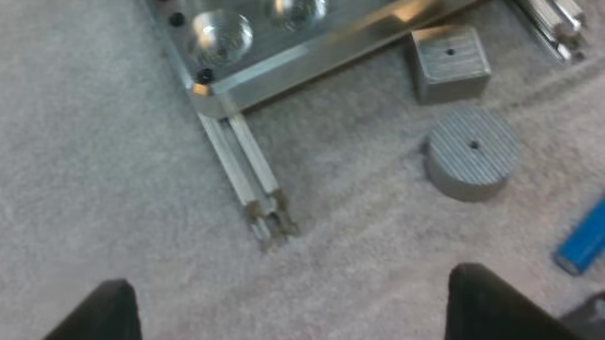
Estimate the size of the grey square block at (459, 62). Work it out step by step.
Physical size ≈ 4.3 cm
Endpoints: (414, 69), (486, 58)
Size in pixels = sqrt((486 - 414)^2 + (69 - 58)^2) = 73 px
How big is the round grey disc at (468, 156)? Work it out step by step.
Physical size ≈ 5.5 cm
Endpoints: (449, 196), (491, 113)
Size in pixels = sqrt((491 - 449)^2 + (196 - 113)^2) = 93 px
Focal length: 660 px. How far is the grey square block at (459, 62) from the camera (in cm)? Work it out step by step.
Depth = focal length * physical size / size in pixels = 660 * 4.3 / 73 = 38.9 cm
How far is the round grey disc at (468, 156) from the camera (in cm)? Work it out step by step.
Depth = focal length * physical size / size in pixels = 660 * 5.5 / 93 = 39.0 cm
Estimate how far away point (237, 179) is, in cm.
39.6
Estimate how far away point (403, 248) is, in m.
0.391
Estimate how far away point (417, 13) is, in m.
0.418
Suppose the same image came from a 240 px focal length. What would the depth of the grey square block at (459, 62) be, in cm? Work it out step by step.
Depth = focal length * physical size / size in pixels = 240 * 4.3 / 73 = 14.1 cm
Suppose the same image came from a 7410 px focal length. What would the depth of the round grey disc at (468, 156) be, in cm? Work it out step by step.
Depth = focal length * physical size / size in pixels = 7410 * 5.5 / 93 = 438.2 cm
